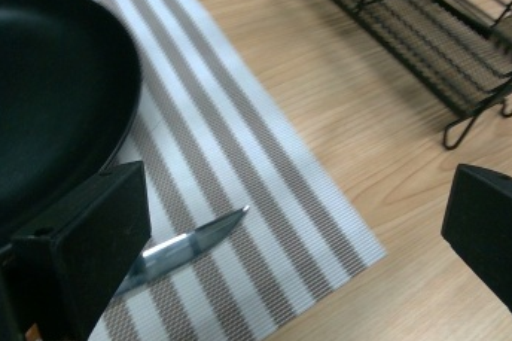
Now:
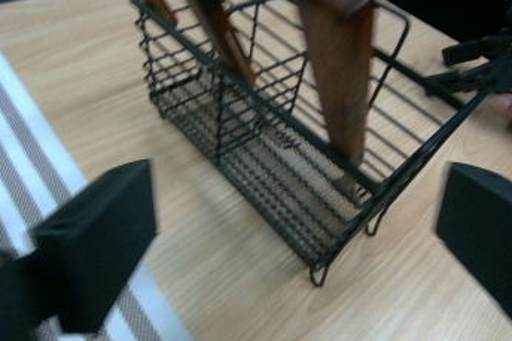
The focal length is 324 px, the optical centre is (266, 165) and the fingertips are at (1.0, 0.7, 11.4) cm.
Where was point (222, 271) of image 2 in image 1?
[351, 120]
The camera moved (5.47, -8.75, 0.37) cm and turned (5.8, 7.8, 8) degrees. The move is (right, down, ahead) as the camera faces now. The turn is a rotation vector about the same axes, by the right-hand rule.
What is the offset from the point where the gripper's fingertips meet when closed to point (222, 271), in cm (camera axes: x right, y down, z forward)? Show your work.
Same point in image 1: (351, 120)
Lens distortion: small
Corrected for the turn = (351, 120) rotated by (-5.8, -7.8, -8) degrees = (300, 146)
Shift in y = 146 - 271 = -125 px
Pixels from centre = 146 - 165 = -19 px
Depth = (focal length * move down - pixels from centre * move ahead) / shift = (324 * (-8.75) - (-19) * 0.37) / (-125) = (-2835 - (-7.03)) / (-125) = -2827.97 / (-125) = 22.6 cm
Right of the camera = (x - centre x) * depth / focal length = (222 - 266) * 22.6 / 324 = -3.1 cm
Down from the camera = (y - centre y) * depth / focal length = (271 - 165) * 22.6 / 324 = 7.4 cm
Offset = (right, down, depth) - fingertips = (-3.1, 7.4, 22.6) - (1.0, 0.7, 11.4) = (-4.1, 6.7, 11.2) cm
Between the fingers? no
